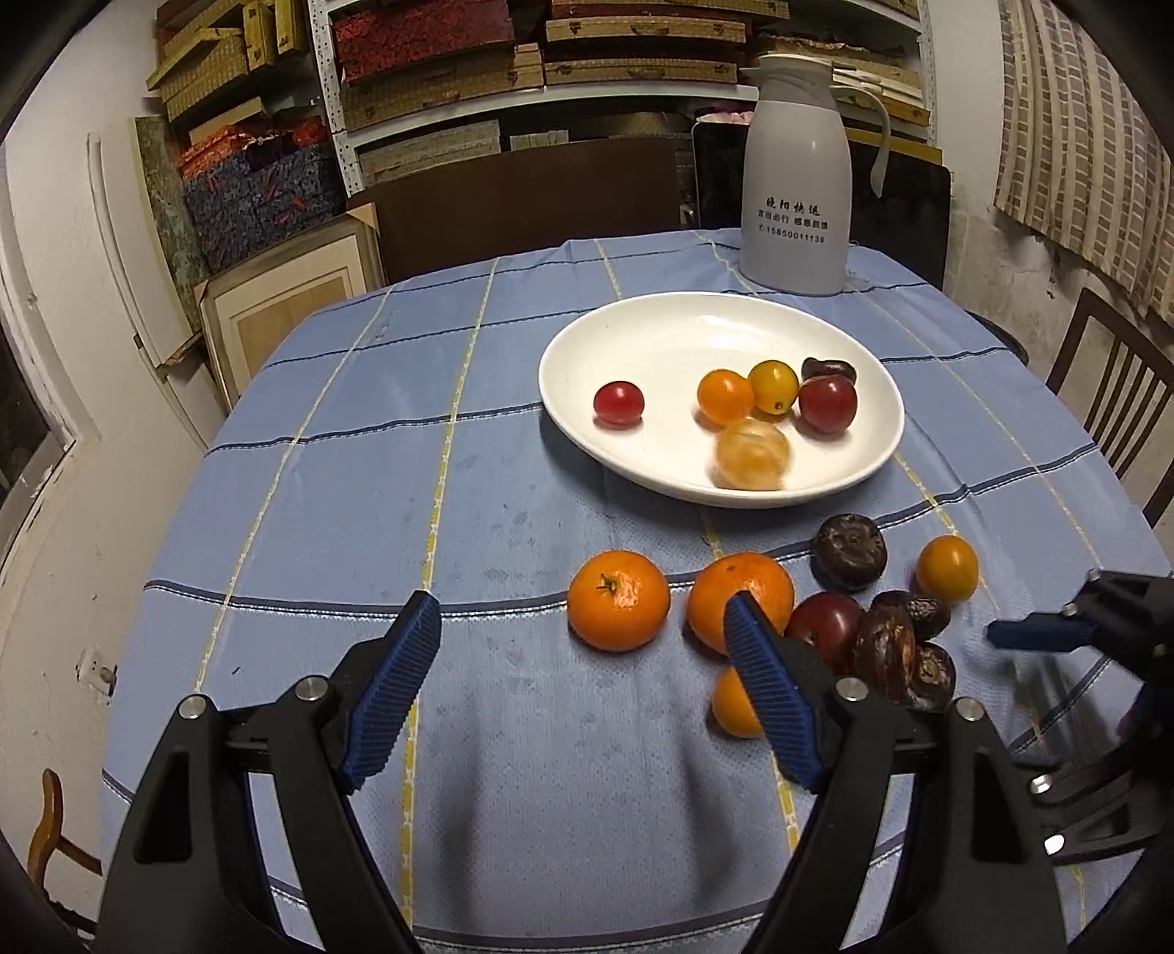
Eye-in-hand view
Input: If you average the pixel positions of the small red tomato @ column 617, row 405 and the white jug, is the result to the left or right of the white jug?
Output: left
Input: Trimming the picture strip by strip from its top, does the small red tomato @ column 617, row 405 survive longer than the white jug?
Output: yes
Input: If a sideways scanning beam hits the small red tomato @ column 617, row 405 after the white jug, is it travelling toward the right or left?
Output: left
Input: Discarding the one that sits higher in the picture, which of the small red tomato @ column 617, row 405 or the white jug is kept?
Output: the small red tomato
